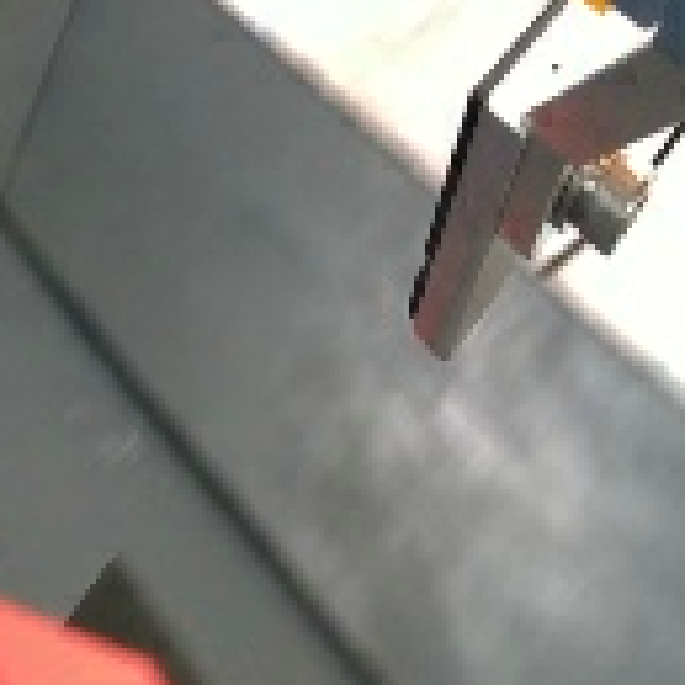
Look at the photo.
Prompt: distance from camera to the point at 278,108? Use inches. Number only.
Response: 22.1

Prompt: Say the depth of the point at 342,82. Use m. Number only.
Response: 0.635

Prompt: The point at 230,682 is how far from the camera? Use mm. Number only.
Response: 393

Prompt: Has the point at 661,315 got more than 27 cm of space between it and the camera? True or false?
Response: true

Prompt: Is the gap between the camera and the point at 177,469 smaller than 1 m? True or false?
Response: true

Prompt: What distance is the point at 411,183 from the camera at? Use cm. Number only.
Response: 54.0

